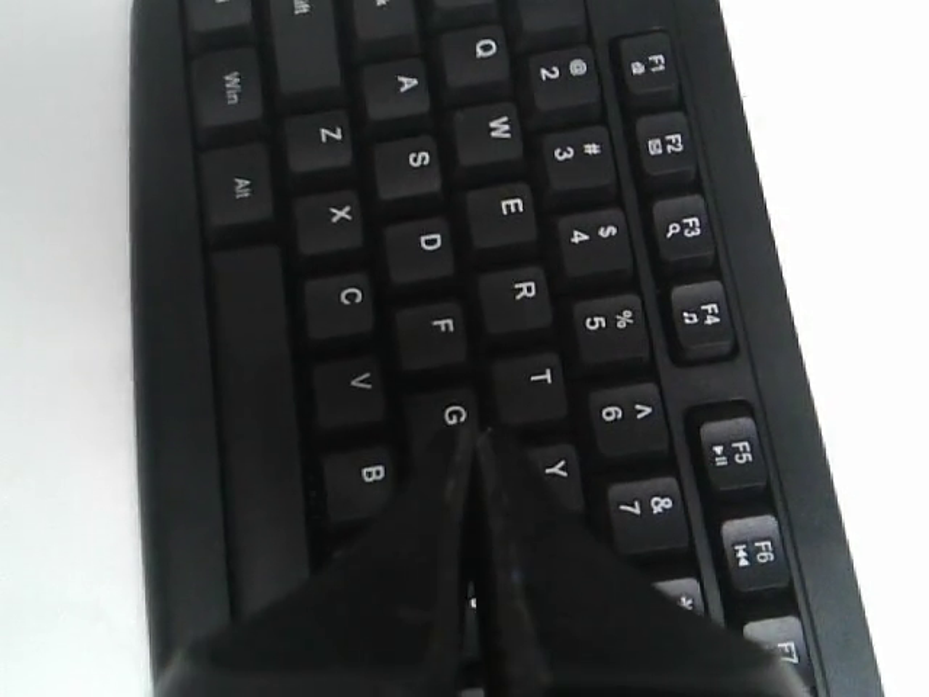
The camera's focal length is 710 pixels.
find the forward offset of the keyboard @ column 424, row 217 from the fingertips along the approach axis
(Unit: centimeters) 5.4 cm.
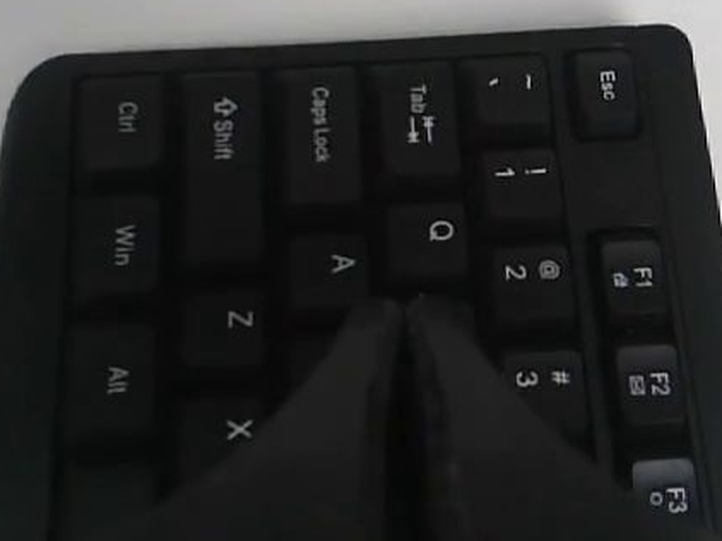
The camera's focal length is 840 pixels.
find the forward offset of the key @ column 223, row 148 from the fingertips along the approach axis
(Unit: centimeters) 5.2 cm.
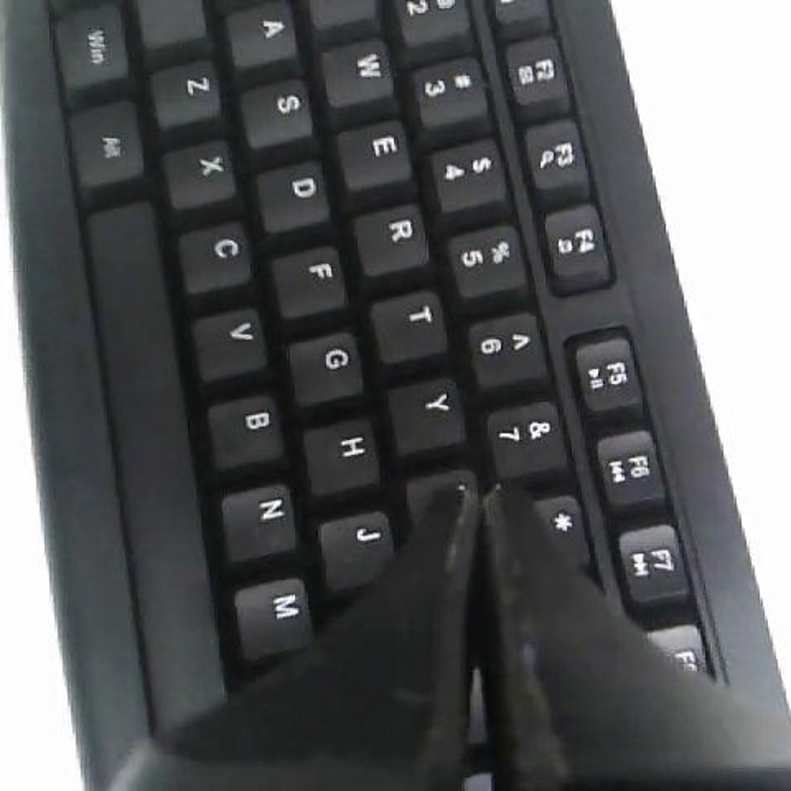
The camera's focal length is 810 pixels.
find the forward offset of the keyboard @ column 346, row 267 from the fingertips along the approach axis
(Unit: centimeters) 6.8 cm.
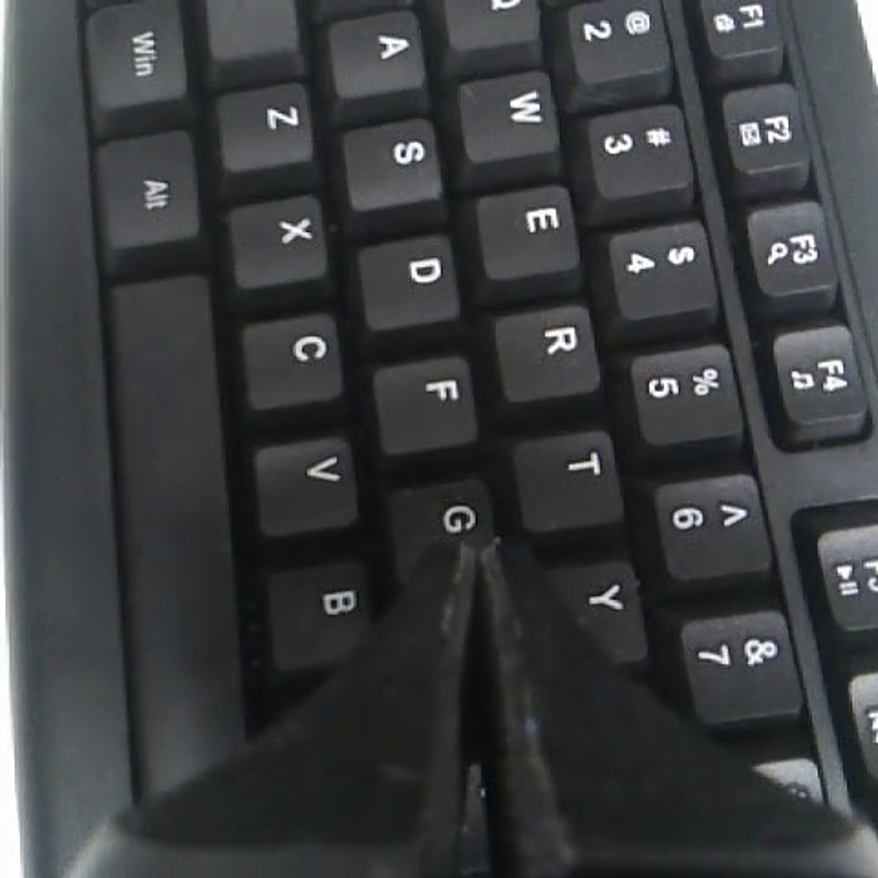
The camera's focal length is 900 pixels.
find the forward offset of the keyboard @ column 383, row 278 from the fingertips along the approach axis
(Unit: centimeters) 3.3 cm.
